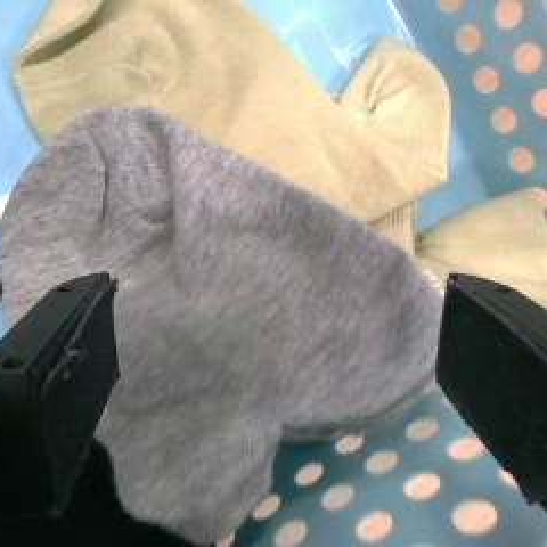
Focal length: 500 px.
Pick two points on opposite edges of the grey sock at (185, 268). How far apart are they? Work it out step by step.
Actual size: about 9.7 cm
Edges: (78, 119), (306, 435)
Size in the image = sqrt((306 - 78)^2 + (435 - 119)^2) = 390 px
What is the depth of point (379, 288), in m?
0.103
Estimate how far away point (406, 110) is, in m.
0.162
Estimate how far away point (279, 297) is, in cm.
10.8
